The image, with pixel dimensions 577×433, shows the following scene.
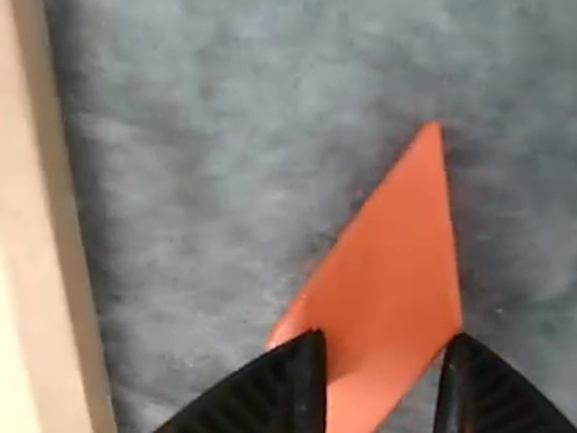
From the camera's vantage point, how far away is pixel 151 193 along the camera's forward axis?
0.412 feet

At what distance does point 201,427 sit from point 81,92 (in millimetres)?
59

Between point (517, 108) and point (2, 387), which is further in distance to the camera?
point (2, 387)

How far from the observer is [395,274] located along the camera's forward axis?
0.371 feet

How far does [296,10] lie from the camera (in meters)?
0.11

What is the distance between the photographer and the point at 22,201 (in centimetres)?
11.8

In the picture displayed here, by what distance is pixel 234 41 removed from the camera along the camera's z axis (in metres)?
0.12

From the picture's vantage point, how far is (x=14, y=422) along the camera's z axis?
14.0cm

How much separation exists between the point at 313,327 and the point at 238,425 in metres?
0.03

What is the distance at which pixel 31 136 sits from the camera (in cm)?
11.4

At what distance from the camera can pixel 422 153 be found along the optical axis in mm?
111

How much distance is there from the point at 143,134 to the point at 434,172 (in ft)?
0.16

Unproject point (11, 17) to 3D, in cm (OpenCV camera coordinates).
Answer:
(-4.0, -2.9, 10.9)

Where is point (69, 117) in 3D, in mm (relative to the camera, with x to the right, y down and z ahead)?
(-36, -16, 123)

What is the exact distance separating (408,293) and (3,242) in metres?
0.07

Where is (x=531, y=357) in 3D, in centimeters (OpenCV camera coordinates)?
(4.5, 2.6, 12.6)

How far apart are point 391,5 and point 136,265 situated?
63 mm

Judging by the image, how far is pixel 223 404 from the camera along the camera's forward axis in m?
0.10

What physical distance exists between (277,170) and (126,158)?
26 mm
